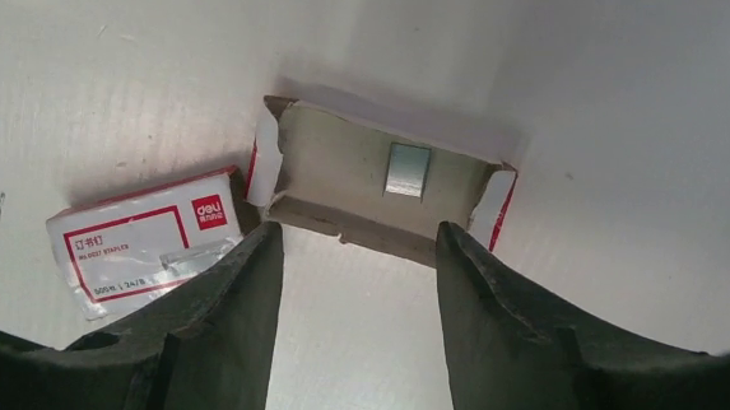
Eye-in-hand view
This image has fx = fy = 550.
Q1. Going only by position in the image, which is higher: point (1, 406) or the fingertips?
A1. the fingertips

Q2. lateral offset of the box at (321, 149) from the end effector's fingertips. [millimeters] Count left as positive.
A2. +12

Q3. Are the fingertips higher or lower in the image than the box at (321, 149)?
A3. lower

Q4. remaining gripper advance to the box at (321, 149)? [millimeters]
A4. 34

